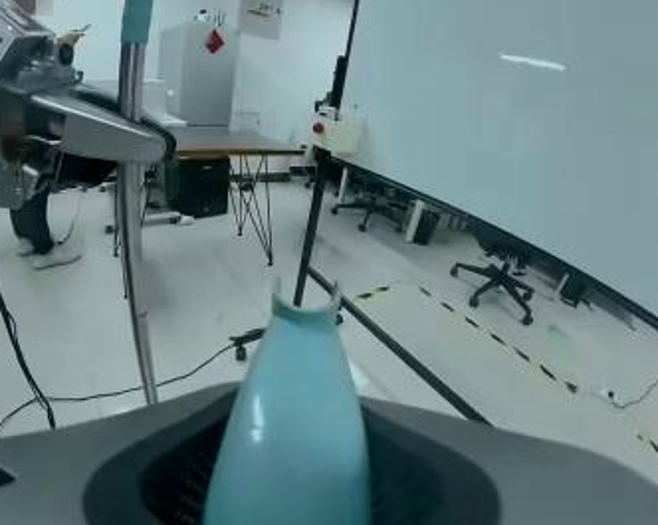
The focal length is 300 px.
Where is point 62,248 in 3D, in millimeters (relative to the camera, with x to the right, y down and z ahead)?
(-1601, -61, 1407)

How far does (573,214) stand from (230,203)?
2.568 metres

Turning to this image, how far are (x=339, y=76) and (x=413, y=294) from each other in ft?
4.649

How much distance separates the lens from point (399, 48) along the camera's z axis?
25.44 inches

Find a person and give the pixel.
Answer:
(38,16)

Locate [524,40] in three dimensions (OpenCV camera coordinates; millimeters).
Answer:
(386, -414, 441)

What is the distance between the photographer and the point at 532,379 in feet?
4.552

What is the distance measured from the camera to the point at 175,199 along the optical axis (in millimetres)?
2111

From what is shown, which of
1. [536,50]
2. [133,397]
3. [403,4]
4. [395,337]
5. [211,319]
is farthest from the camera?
[395,337]

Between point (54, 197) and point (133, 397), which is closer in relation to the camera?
point (133, 397)

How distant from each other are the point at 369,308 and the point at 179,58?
2305 millimetres

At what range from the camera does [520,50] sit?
1.486 feet

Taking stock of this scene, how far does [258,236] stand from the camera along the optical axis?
2.158 m

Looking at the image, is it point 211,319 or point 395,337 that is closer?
point 211,319

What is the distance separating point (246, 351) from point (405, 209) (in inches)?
100.18

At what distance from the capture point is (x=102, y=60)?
5.794 feet

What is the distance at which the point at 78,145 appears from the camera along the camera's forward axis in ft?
0.510

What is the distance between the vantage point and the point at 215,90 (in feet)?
7.124
